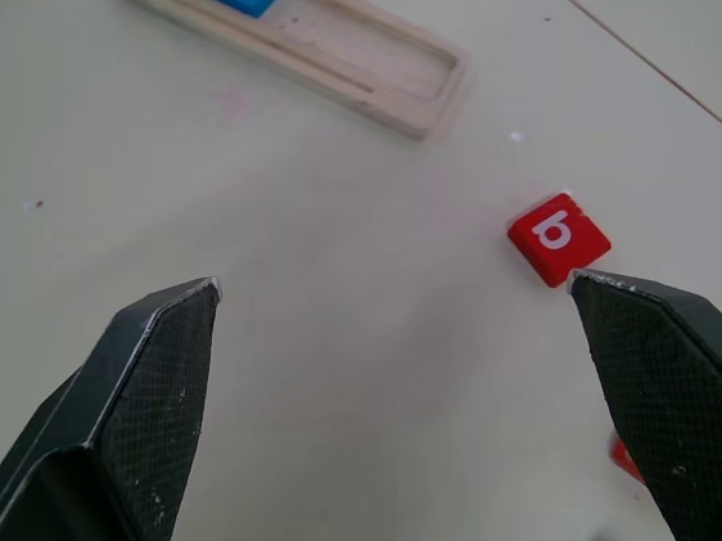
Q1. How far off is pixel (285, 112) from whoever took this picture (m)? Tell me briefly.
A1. Pixel (285, 112) lies at roughly 0.219 m from the camera.

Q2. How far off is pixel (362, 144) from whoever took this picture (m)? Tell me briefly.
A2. Pixel (362, 144) lies at roughly 0.216 m from the camera.

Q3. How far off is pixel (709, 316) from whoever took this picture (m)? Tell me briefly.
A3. Pixel (709, 316) lies at roughly 0.072 m from the camera.

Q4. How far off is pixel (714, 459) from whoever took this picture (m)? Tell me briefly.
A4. Pixel (714, 459) lies at roughly 0.064 m from the camera.

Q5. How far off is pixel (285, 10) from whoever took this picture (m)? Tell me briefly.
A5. Pixel (285, 10) lies at roughly 0.243 m from the camera.

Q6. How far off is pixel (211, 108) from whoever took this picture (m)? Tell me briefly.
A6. Pixel (211, 108) lies at roughly 0.215 m from the camera.

